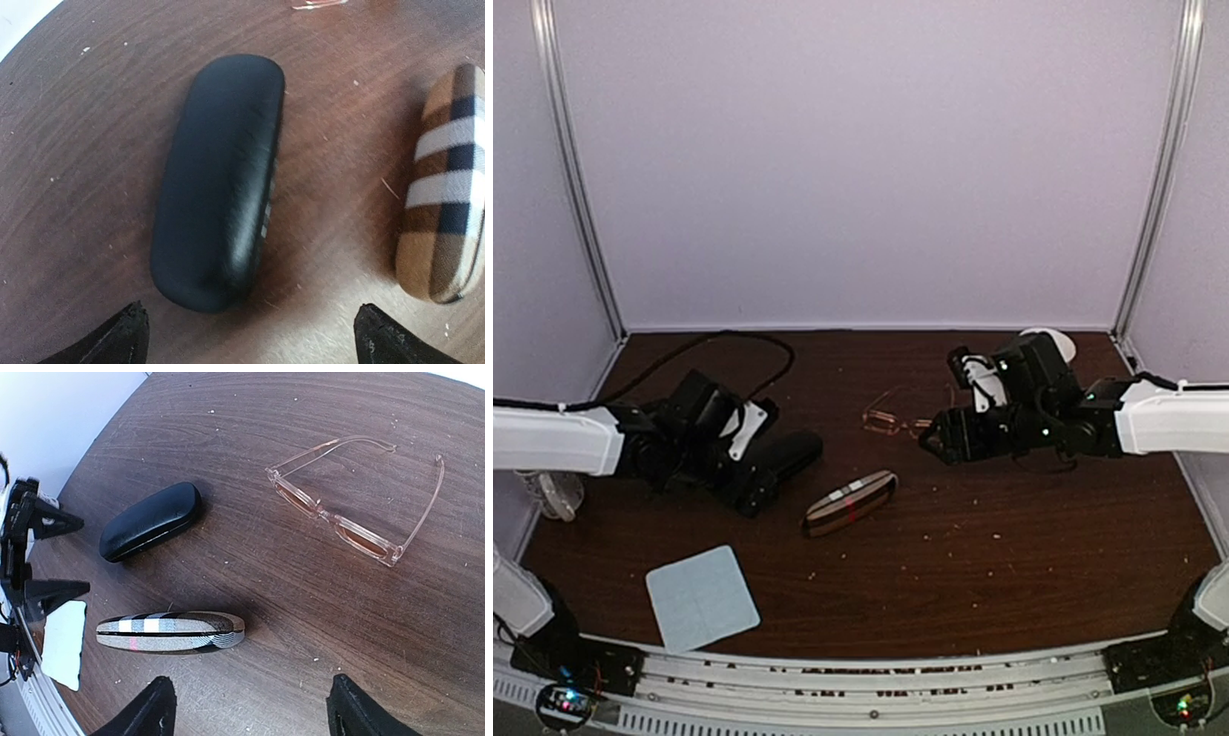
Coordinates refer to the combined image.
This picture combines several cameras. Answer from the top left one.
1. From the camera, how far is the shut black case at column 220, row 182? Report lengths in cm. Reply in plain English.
The camera is 13.2cm from the shut black case at column 220, row 182.
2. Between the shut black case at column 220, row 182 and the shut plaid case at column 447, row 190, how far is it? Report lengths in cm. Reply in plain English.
About 12.1cm.
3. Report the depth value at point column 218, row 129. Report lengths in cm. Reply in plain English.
Depth: 13.8cm.
